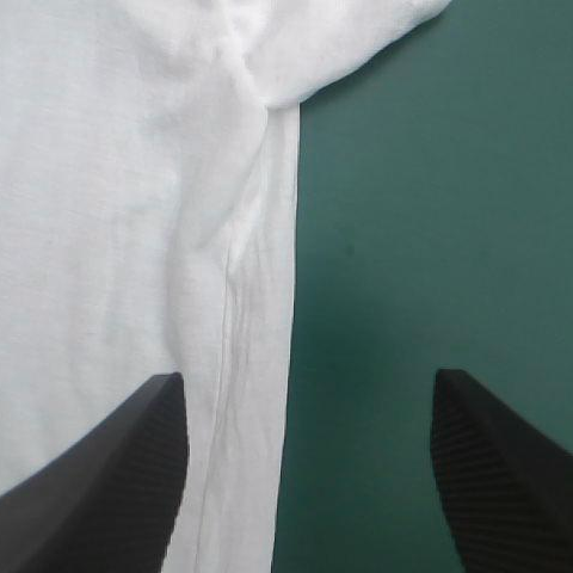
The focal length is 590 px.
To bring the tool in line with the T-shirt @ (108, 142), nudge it left.
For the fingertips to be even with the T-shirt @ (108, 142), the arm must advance 146 millimeters.
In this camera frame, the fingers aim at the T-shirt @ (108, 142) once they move up.
